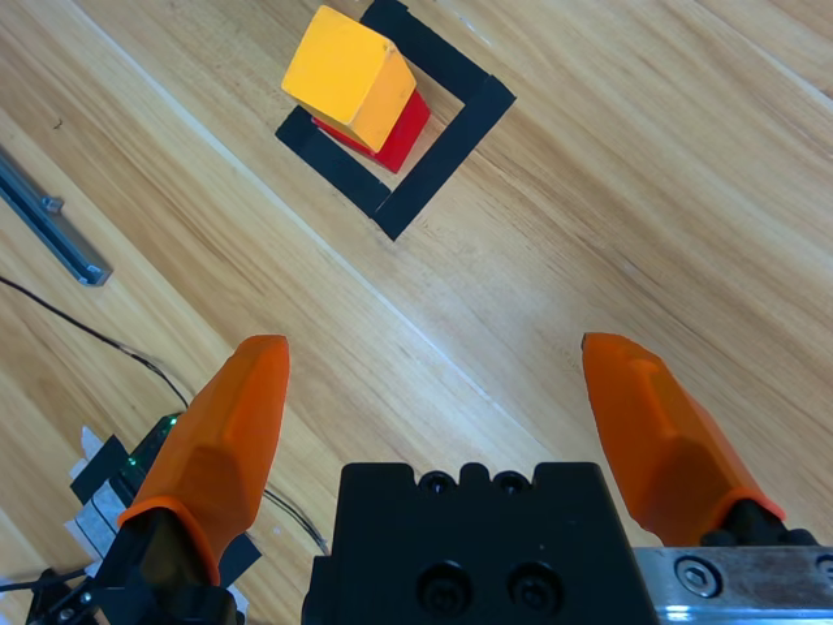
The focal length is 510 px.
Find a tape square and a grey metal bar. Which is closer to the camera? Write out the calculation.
Tape square: at (448, 143), depth: about 28.4 cm
Grey metal bar: at (50, 224), depth: about 33.5 cm
Depths: 28.4 < 33.5
Answer: tape square
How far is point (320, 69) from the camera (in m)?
0.21
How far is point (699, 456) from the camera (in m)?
0.10
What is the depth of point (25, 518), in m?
0.37
